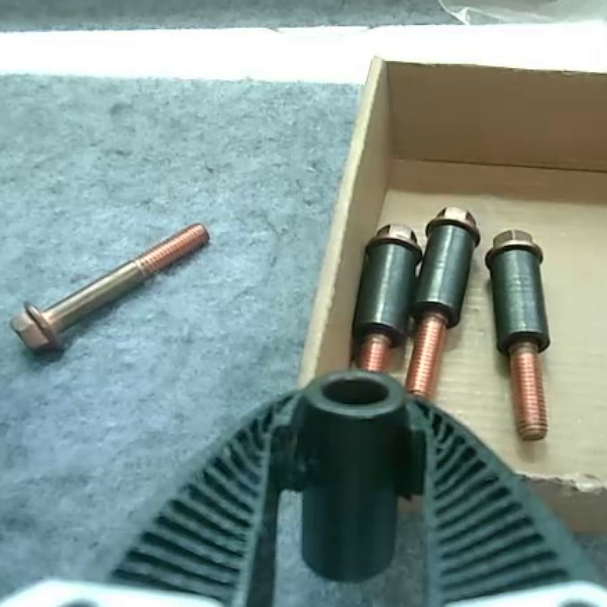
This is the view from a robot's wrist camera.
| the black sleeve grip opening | 2 centimeters. |
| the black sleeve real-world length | 4 centimeters. |
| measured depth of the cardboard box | 19 centimeters. |
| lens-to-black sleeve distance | 12 centimeters. |
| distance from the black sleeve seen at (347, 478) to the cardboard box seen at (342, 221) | 9 centimeters. |
